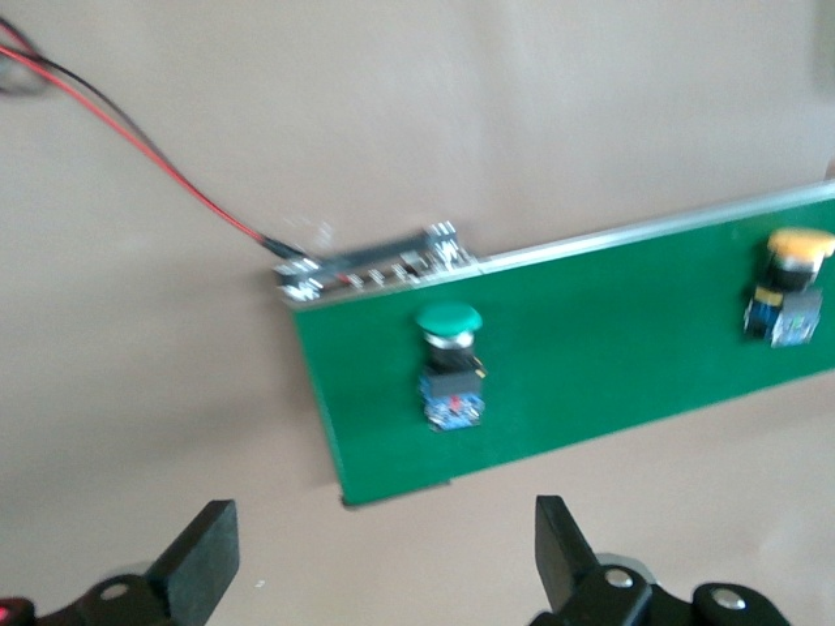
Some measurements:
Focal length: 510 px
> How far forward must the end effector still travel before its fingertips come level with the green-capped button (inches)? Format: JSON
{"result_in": 6.6}
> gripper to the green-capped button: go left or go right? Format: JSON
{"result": "right"}
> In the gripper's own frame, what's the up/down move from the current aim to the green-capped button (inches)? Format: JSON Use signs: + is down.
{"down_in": -1.9}
